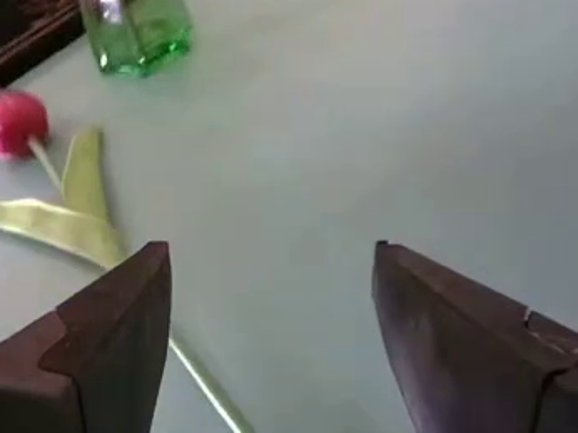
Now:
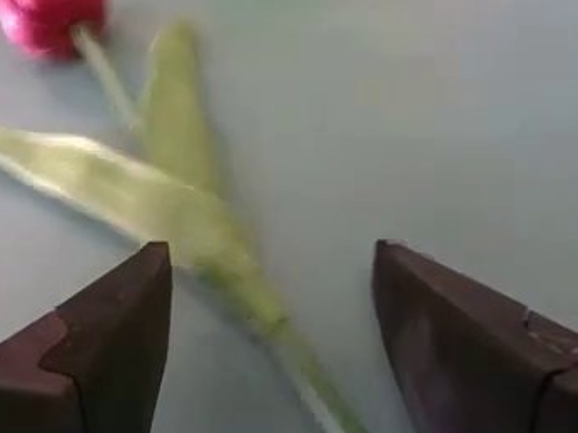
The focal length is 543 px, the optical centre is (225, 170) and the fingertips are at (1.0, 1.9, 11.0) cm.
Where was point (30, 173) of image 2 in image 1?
[4, 224]
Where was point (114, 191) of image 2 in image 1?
[48, 226]
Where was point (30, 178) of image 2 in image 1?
[2, 228]
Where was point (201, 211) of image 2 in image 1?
[97, 229]
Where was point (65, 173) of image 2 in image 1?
[24, 220]
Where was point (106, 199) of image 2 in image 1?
[46, 230]
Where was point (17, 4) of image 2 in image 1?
out of view
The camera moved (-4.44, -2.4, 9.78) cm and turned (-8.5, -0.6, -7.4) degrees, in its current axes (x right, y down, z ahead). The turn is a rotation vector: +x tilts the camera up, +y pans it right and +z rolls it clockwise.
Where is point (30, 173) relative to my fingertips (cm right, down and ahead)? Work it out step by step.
Same point in image 1: (4, 224)
Lens distortion: small
Without the rotation = (4, 224) rotated by (8.5, 0.6, 7.4) degrees = (11, 115)
Disparity in y = 115 - 173 = -58 px
Pixels from centre = 115 - 170 = -55 px
Depth = (focal length * move down - pixels from centre * move ahead) / disparity = (543 * (-2.4) - (-55) * 9.78) / (-58) = (-1303.2 - (-537.9)) / (-58) = -765.3 / (-58) = 13.2 cm
Right of the camera = (x - centre x) * depth / focal length = (30 - 225) * 13.2 / 543 = -4.7 cm
Down from the camera = (y - centre y) * depth / focal length = (173 - 170) * 13.2 / 543 = 0.1 cm
Offset = (right, down, depth) - fingertips = (-4.7, 0.1, 13.2) - (1.0, 1.9, 11.0) = (-5.7, -1.8, 2.2) cm
If I closed now, would that point be between the fingertips? no
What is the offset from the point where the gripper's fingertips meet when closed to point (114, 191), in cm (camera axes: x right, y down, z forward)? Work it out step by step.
Same point in image 1: (48, 226)
Lens distortion: small
Without the rotation = (48, 226) rotated by (8.5, 0.6, 7.4) degrees = (54, 123)
Disparity in y = 123 - 191 = -68 px
Pixels from centre = 123 - 170 = -47 px
Depth = (focal length * move down - pixels from centre * move ahead) / disparity = (543 * (-2.4) - (-47) * 9.78) / (-68) = (-1303.2 - (-459.66)) / (-68) = -843.54 / (-68) = 12.4 cm
Right of the camera = (x - centre x) * depth / focal length = (114 - 225) * 12.4 / 543 = -2.5 cm
Down from the camera = (y - centre y) * depth / focal length = (191 - 170) * 12.4 / 543 = 0.5 cm
Offset = (right, down, depth) - fingertips = (-2.5, 0.5, 12.4) - (1.0, 1.9, 11.0) = (-3.5, -1.4, 1.4) cm
If I closed now, would that point be between the fingertips? no
